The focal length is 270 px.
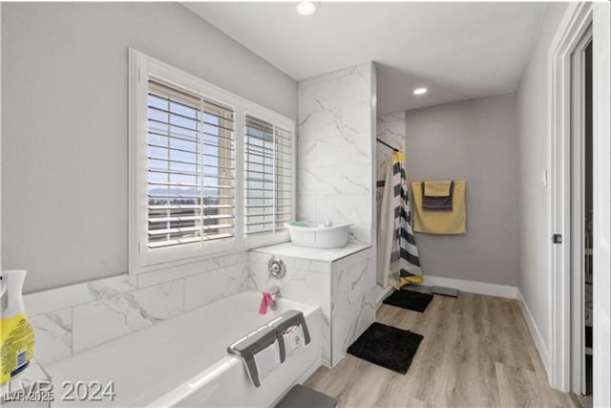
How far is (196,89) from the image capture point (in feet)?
6.00

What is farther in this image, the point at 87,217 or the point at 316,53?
the point at 316,53

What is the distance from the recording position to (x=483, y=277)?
131 inches

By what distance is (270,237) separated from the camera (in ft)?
8.20

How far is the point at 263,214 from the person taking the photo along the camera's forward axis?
2.41 meters

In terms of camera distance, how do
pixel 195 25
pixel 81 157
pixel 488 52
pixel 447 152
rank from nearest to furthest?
1. pixel 81 157
2. pixel 195 25
3. pixel 488 52
4. pixel 447 152

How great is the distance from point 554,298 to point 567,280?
0.49 feet

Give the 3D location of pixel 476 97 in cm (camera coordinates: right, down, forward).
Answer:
(208, -129, 332)

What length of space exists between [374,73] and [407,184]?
5.39 ft

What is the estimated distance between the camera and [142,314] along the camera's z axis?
1571 mm

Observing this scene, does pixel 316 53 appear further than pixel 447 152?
No

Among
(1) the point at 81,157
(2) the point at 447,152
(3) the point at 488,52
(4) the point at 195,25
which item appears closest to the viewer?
(1) the point at 81,157

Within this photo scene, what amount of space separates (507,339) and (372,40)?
264 cm

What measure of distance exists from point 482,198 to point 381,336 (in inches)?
86.5

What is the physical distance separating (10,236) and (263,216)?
1541 millimetres

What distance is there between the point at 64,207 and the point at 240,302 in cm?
126

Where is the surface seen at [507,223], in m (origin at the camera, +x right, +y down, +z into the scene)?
(2.36, 0.22, 3.20)

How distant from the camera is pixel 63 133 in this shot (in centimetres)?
128

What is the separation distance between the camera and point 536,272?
86.7 inches

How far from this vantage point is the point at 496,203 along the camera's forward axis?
3.25 metres

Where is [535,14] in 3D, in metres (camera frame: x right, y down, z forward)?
(1.53, -1.26, 1.83)

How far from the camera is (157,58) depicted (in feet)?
5.39

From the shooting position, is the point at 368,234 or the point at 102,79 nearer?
the point at 102,79
